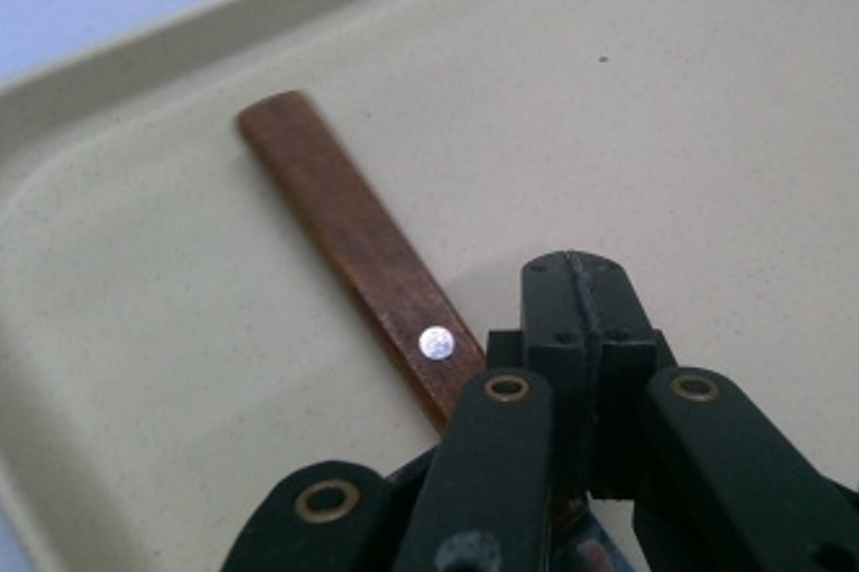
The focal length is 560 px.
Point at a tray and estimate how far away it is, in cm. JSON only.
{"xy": [782, 143], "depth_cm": 14.7}
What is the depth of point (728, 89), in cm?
15.1
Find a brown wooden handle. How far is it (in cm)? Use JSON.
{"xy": [358, 239], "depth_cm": 10.8}
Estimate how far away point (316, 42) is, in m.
0.131
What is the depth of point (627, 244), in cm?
12.6
